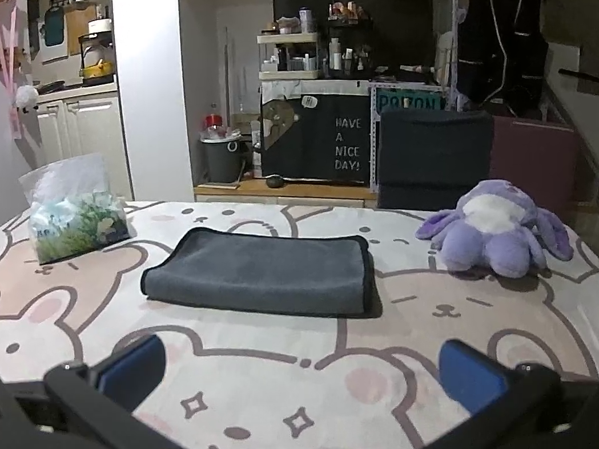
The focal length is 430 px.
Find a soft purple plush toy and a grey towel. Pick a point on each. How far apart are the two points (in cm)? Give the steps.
Soft purple plush toy: pixel (489, 227), depth ≈ 56.3 cm
Grey towel: pixel (213, 269), depth ≈ 58.1 cm
Gap across the image ≈ 39.3 cm
Depth gap = 58.1 − 56.3 = 1.8 cm
Total distance = √(gap across the image² + depth gap²) = √(39.3² + 1.8²) = 39.3 cm
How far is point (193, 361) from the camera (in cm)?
43.0
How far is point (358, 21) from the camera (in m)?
1.97
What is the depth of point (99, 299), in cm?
53.7
